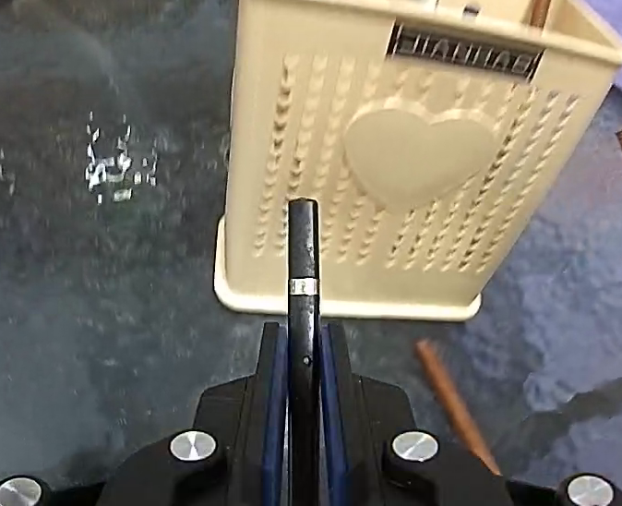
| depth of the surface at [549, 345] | 28.3 centimetres |
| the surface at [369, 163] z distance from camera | 20.1 centimetres |
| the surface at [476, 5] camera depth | 22.3 centimetres |
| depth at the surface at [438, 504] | 7.1 centimetres |
